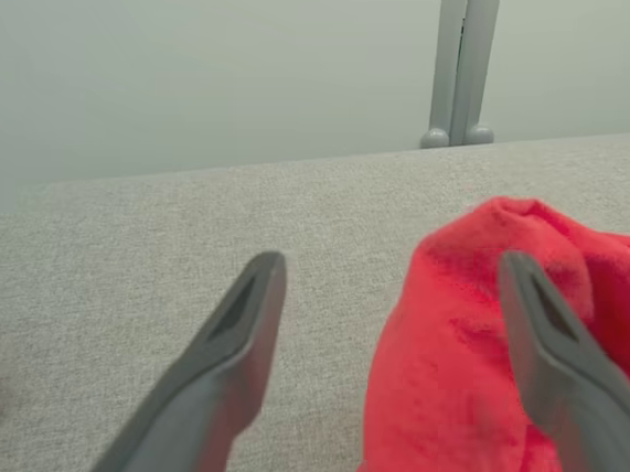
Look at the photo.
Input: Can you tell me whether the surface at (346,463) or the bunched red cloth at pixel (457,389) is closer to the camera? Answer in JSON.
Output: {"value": "bunched red cloth at pixel (457,389)"}
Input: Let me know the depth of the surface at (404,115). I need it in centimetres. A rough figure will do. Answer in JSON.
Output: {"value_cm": 70}
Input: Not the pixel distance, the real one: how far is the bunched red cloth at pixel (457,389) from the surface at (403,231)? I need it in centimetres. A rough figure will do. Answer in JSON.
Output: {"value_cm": 19}
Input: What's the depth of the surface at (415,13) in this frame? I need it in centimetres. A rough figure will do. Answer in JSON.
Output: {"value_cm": 62}
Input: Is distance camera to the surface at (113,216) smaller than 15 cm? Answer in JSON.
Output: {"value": false}
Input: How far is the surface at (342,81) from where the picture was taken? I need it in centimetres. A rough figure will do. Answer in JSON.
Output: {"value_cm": 66}
